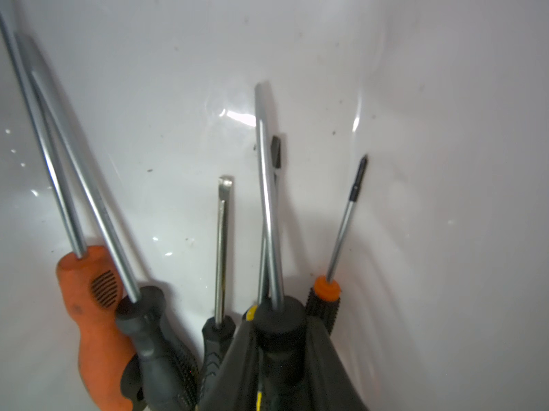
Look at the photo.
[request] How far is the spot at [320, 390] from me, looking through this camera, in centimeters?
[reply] 6.5 centimeters
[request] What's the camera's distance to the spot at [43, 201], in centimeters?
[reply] 9.7 centimeters
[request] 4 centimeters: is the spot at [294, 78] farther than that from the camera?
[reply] Yes
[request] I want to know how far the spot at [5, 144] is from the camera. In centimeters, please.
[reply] 8.5 centimeters
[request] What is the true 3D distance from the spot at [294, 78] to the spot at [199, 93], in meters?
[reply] 0.034 meters
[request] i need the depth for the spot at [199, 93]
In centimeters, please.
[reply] 8.1 centimeters
